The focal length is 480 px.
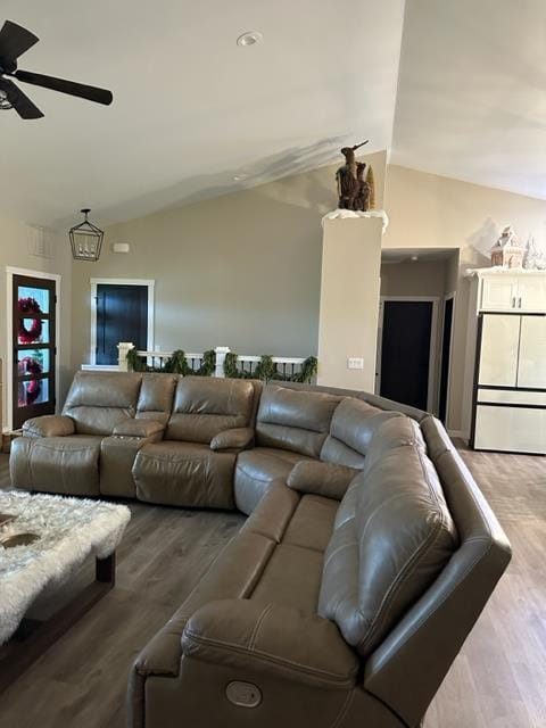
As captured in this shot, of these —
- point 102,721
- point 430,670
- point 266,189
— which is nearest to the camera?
point 430,670

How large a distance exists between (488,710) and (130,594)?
5.82ft

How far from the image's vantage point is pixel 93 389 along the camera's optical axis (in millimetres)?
4523

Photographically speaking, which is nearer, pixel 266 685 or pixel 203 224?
pixel 266 685

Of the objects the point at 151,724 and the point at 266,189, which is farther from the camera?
the point at 266,189

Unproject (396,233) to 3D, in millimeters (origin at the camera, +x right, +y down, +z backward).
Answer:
(1689, -1783, -6605)

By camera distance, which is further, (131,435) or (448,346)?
(448,346)

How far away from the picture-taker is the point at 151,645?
4.94ft

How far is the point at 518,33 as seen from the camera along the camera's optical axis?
336 cm

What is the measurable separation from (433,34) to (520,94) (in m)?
1.03

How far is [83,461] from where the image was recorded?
153 inches

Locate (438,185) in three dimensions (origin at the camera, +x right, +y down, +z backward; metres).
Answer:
(2.24, -2.41, -6.54)

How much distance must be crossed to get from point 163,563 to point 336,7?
158 inches

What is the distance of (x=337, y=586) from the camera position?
1608mm

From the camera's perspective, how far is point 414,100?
480 centimetres

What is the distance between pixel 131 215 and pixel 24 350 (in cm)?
244

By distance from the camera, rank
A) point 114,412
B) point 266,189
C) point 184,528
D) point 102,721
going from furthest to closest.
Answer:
point 266,189 → point 114,412 → point 184,528 → point 102,721

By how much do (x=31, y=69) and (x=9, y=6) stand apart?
645mm

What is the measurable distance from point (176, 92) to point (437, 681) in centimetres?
447

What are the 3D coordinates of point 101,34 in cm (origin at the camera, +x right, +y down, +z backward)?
(-116, -222, -326)

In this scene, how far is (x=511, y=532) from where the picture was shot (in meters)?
3.63

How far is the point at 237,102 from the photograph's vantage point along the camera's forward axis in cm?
455

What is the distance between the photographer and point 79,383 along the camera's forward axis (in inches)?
181
